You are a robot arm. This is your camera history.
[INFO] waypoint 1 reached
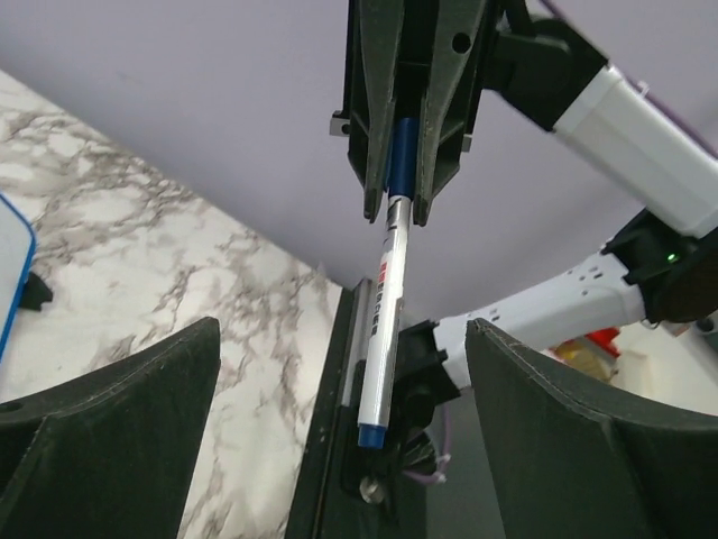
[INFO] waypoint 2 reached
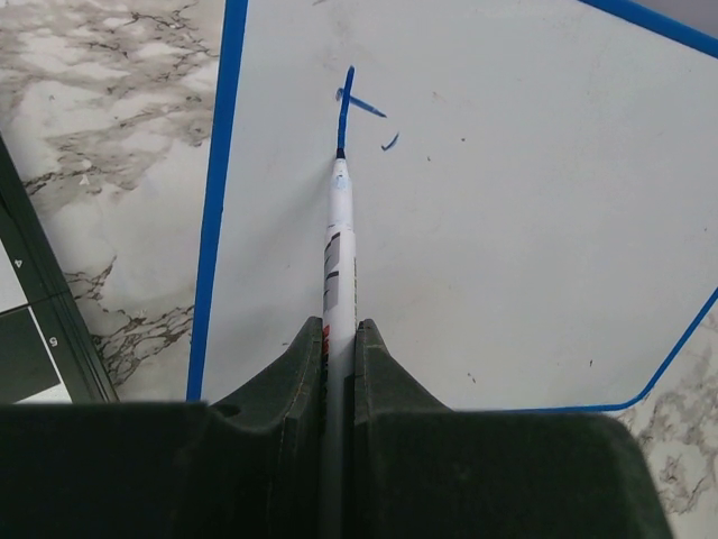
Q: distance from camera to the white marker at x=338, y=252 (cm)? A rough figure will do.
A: 13 cm.
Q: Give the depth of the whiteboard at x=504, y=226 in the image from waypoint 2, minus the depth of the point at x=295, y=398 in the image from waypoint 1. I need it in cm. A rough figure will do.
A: -32 cm.
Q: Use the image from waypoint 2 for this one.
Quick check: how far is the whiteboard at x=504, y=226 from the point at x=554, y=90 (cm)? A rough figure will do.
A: 6 cm.
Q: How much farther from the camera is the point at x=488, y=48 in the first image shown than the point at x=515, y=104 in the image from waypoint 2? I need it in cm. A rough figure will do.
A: 7 cm.
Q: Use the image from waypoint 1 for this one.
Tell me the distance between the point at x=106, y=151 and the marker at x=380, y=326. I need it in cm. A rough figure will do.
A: 62 cm.
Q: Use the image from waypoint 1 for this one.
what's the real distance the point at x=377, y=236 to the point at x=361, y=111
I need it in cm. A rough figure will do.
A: 53 cm.
